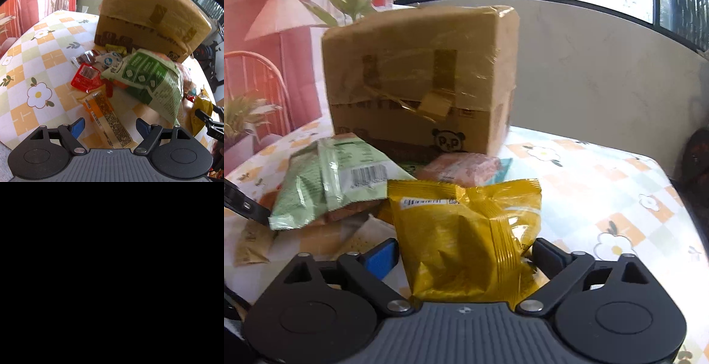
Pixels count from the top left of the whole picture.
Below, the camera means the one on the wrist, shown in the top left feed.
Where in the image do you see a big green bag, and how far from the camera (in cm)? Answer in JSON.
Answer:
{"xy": [146, 81], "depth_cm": 15.4}

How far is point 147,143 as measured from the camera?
67mm

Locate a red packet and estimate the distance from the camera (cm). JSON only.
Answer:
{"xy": [86, 78], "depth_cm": 19.8}

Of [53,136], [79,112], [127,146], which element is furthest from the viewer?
[79,112]

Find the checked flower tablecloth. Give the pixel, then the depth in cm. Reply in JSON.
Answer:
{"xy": [34, 67], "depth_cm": 18.8}

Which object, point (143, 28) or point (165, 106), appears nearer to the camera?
point (165, 106)

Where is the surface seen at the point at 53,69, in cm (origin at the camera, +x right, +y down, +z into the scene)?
(-12.3, -5.7, 19.9)

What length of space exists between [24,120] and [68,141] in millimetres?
142

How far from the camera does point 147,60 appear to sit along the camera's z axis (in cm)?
16.0

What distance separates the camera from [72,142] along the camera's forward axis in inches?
2.68

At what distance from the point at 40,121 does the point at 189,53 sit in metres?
0.414

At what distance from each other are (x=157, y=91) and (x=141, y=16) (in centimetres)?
16.9

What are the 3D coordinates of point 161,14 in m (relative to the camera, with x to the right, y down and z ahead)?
(0.113, -0.177, 0.158)

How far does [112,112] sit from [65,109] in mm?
82

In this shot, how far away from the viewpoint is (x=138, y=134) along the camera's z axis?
181 millimetres

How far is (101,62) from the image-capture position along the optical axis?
203mm

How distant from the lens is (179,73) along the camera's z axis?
0.161 m

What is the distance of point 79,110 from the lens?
177 mm

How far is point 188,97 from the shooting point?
26.4 cm

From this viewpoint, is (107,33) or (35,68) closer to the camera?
(35,68)

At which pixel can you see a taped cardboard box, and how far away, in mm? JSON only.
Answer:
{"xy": [146, 24], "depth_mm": 189}
